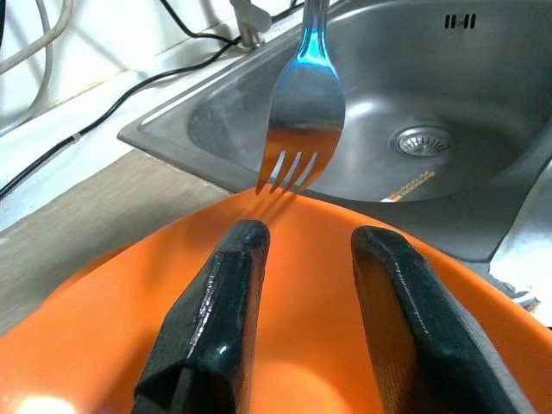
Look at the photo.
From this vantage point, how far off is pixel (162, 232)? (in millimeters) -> around 175 millimetres
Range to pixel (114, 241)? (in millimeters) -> around 274 millimetres
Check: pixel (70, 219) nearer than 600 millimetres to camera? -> yes
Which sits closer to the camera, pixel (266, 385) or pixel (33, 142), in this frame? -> pixel (266, 385)
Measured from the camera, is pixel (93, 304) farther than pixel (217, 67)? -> no
